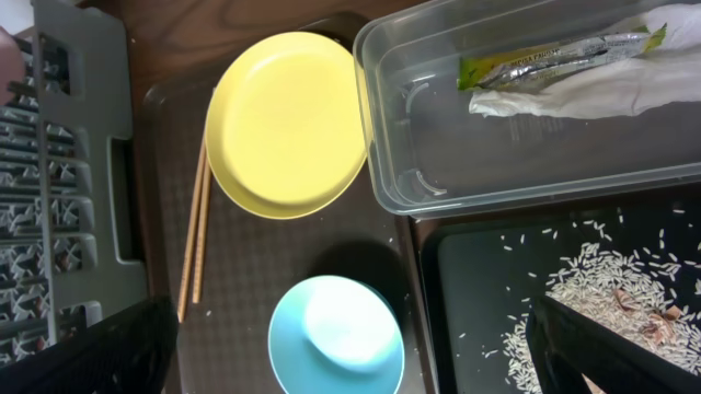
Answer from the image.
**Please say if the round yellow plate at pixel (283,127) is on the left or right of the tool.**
Left, that's it.

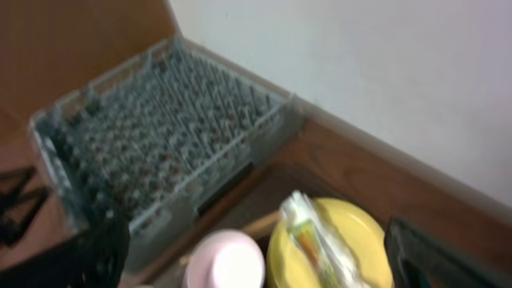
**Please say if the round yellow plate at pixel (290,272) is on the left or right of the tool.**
Right, that's it.

